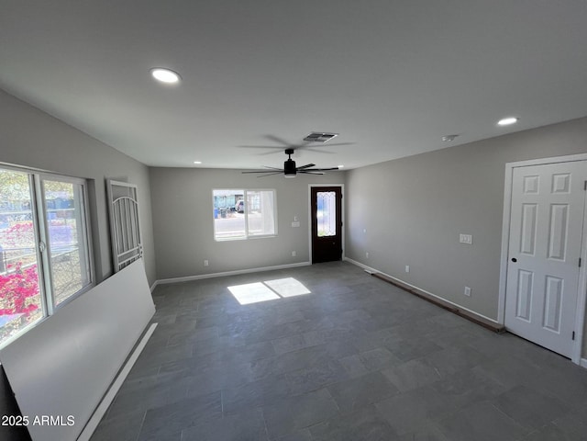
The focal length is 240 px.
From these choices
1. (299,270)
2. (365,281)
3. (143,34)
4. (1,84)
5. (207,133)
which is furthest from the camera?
(299,270)

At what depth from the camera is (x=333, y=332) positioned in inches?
124

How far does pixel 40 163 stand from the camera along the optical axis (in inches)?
73.2

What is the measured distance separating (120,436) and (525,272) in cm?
438

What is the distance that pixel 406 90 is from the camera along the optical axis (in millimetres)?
1669

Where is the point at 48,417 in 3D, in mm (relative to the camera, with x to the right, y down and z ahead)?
(-1662, 1332, 1610)

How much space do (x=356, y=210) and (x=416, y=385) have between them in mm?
4338

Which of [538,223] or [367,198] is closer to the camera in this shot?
[538,223]

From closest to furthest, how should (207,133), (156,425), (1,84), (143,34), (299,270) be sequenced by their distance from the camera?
1. (143,34)
2. (1,84)
3. (156,425)
4. (207,133)
5. (299,270)

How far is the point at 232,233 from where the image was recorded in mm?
5746

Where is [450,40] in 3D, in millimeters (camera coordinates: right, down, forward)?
(760, -867, 1149)

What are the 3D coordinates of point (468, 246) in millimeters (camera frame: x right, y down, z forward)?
(2579, 386, 3510)

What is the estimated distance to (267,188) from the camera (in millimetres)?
5812

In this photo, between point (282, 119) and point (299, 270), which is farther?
point (299, 270)

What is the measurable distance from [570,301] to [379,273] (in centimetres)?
301

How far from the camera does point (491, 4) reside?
93 centimetres

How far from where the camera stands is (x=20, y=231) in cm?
177

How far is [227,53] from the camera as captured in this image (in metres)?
1.21

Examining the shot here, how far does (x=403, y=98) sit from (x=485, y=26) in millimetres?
764

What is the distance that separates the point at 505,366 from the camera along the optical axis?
8.07ft

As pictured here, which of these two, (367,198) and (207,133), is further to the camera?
(367,198)

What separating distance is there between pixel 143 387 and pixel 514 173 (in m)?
4.73

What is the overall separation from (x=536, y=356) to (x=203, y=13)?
4139 mm
